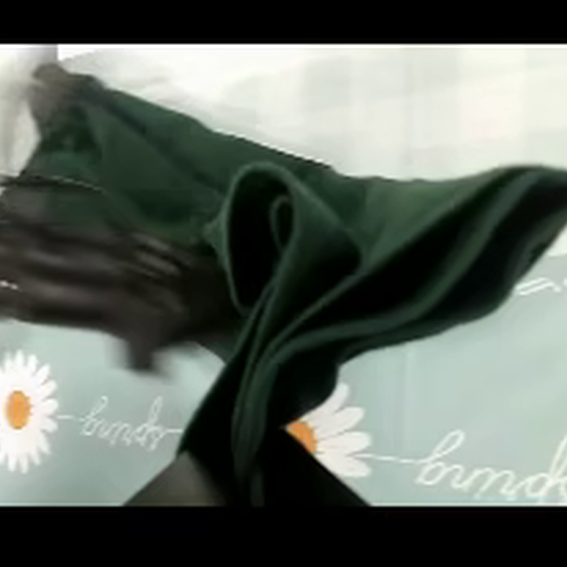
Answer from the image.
Operator: Give the depth of the surface at <161, 127> relative to the camera.
A: 6.8 cm
B: 51.5 cm
C: 13.4 cm
D: 26.2 cm
Robot: B
Operator: Let me know the depth of the surface at <298, 89>.
A: 49.7 cm
B: 91.5 cm
C: 27.0 cm
Robot: A
Operator: How far is the surface at <177, 67> from where the picture was taken?
A: 55.8 cm
B: 121.4 cm
Robot: A
